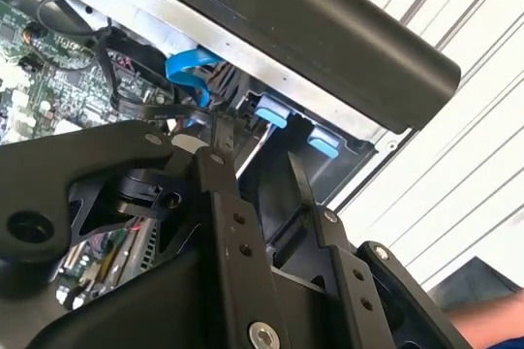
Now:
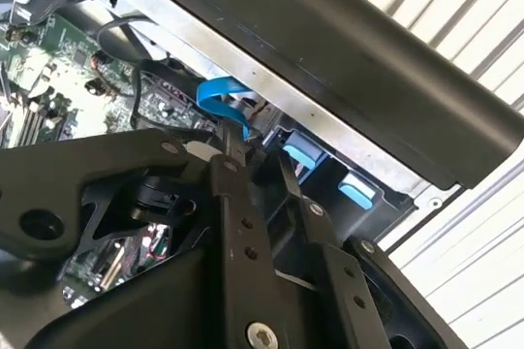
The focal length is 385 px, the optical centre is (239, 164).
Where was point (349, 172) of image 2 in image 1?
[315, 126]
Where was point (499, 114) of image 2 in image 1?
[440, 66]
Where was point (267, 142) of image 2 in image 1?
[238, 108]
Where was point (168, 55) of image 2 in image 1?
[109, 23]
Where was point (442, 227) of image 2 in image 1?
hidden
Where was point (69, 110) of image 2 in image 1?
[1, 90]
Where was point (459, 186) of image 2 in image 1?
[410, 129]
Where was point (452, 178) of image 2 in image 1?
[405, 123]
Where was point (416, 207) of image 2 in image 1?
[377, 151]
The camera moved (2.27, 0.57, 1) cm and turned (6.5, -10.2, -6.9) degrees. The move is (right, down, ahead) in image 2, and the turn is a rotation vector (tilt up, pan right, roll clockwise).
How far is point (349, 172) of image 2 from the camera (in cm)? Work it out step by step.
Same point in image 1: (315, 126)
Lens distortion: small
Corrected for the turn = (315, 126) rotated by (-6.5, 10.2, 6.9) degrees = (391, 183)
Shift in x = 391 - 349 = 42 px
Pixels from centre = 391 - 239 = 152 px
Depth = (focal length * move right - pixels from centre * move ahead) / shift = (385 * 2.27 - 152 * 1) / 42 = (873.95 - 152) / 42 = 721.95 / 42 = 17.2 cm
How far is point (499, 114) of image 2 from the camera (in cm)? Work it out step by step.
Same point in image 1: (440, 66)
Lens distortion: small
Corrected for the turn = (440, 66) rotated by (-6.5, 10.2, 6.9) degrees = (541, 134)
Shift in x = 541 - 499 = 42 px
Pixels from centre = 541 - 239 = 302 px
Depth = (focal length * move right - pixels from centre * move ahead) / shift = (385 * 2.27 - 302 * 1) / 42 = (873.95 - 302) / 42 = 571.95 / 42 = 13.6 cm
